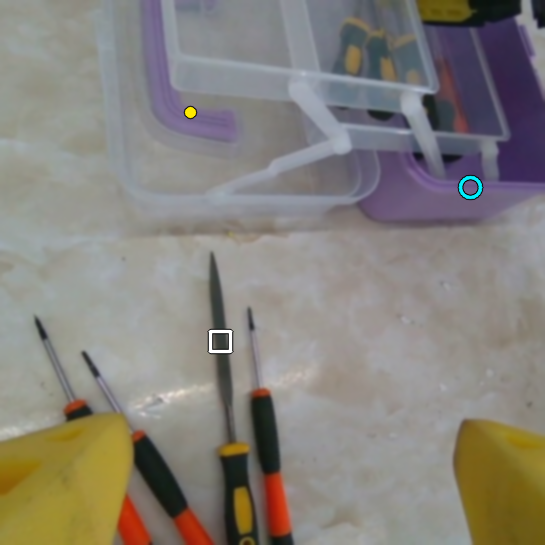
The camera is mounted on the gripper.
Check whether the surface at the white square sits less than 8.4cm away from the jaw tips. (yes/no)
no
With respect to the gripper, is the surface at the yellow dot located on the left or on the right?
left
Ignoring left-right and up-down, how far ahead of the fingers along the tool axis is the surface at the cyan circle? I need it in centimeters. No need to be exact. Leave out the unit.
21
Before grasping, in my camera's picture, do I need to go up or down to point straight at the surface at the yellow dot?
up
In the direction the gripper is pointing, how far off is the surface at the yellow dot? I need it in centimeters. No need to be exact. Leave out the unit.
25
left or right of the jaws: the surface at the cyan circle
right
